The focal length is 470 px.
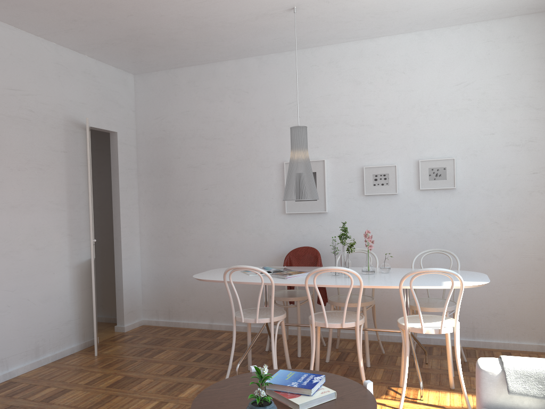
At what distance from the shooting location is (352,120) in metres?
4.61

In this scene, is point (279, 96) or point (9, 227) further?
point (279, 96)

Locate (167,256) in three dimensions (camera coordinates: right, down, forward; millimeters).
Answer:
(-1192, 497, 5378)

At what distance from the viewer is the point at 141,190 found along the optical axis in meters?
5.48

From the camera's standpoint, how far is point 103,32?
163 inches

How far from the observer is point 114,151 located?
5201 mm

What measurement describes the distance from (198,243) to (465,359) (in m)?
2.90

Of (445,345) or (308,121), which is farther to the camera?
(308,121)

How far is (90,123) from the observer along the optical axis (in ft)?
15.7

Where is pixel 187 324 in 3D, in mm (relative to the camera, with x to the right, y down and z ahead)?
(-958, 1247, 5291)

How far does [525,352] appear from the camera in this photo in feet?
13.3

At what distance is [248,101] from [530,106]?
2.65m

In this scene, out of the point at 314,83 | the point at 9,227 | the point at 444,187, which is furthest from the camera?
the point at 314,83

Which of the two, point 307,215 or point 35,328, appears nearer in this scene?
point 35,328

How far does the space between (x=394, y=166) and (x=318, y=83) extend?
1.14 m

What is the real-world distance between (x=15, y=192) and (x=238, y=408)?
3.25m

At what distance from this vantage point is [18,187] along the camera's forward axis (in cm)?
397

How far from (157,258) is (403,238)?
2749 mm

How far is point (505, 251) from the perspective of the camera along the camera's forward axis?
416 cm

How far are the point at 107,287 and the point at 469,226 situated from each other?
410 centimetres

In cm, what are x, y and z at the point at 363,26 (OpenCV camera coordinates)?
(81, -166, 421)

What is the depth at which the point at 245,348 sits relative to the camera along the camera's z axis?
4.47m

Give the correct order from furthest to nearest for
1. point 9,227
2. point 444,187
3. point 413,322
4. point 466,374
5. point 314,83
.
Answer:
point 314,83, point 444,187, point 9,227, point 466,374, point 413,322
